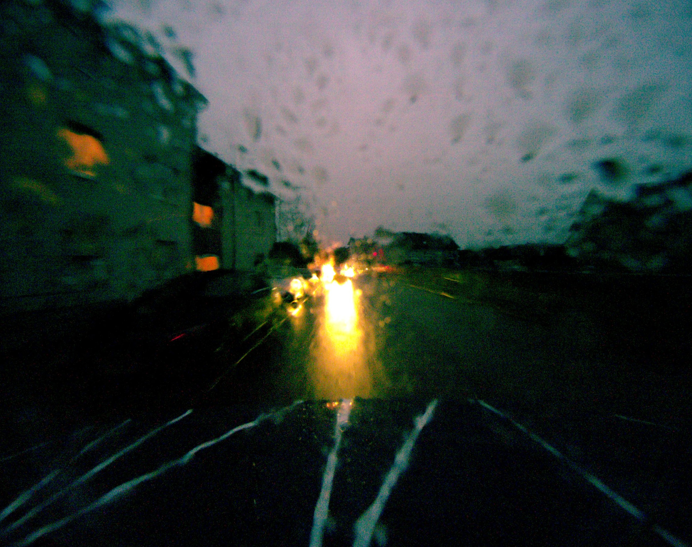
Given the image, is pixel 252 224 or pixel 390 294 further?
pixel 252 224

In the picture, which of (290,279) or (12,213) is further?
(290,279)

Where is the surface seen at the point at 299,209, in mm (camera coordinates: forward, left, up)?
(16340, 2896, 3959)

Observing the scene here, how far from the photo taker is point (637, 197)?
2956cm

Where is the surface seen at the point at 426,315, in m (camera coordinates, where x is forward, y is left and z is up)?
(8.50, -2.62, -1.37)

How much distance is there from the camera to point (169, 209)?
9431 millimetres

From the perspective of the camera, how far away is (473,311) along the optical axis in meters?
8.93

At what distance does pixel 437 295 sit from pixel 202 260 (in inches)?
448

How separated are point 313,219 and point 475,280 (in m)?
10.1

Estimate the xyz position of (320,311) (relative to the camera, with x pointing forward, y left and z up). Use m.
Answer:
(9.95, 0.93, -1.42)

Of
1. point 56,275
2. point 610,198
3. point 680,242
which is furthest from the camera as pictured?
point 610,198

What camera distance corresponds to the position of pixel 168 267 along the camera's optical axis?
967 centimetres

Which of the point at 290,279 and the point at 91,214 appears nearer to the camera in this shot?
the point at 91,214

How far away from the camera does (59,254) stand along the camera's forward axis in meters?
6.31

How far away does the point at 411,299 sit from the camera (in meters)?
12.3

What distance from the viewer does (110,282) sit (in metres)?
7.51

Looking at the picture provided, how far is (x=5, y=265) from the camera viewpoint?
5443 millimetres

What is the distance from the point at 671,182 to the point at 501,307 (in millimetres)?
41745

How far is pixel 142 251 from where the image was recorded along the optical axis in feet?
27.7

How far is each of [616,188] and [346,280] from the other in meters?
35.6

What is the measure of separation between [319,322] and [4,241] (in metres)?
7.01

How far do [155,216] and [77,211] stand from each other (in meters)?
2.31

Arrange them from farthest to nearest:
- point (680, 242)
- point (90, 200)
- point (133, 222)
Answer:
1. point (680, 242)
2. point (133, 222)
3. point (90, 200)
